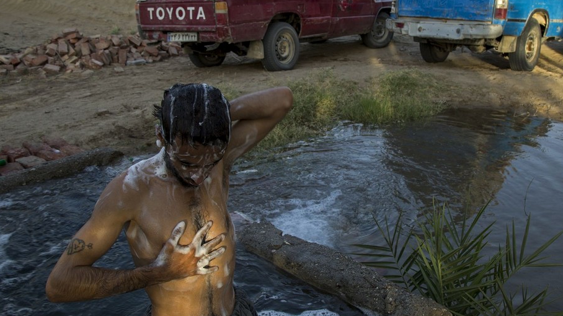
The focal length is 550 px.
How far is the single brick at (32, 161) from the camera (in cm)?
516.4
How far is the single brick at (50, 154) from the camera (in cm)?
541.8
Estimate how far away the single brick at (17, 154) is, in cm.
536.7
